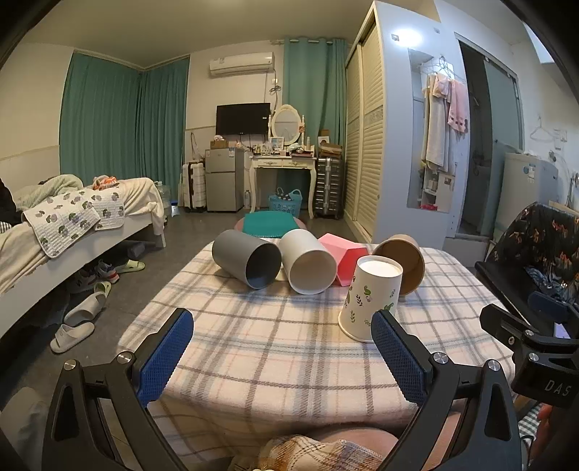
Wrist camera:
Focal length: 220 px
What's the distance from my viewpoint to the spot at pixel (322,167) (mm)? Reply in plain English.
Along the camera's viewing axis, the spot at pixel (322,167) is 2346 millimetres out.
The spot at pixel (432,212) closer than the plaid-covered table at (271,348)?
no
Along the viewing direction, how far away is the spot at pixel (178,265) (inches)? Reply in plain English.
Relative to the camera, the spot at pixel (178,265) sits at a depth of 56.9 inches.
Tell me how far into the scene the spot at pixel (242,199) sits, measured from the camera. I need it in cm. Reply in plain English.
From where the picture was taken, the spot at pixel (242,199) is about 291.2 centimetres away.
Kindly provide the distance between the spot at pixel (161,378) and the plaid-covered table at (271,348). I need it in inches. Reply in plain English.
The vector from the spot at pixel (161,378) to the plaid-covered table at (271,348) has a length of 6.5 inches.
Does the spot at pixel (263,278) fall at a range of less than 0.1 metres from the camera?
no
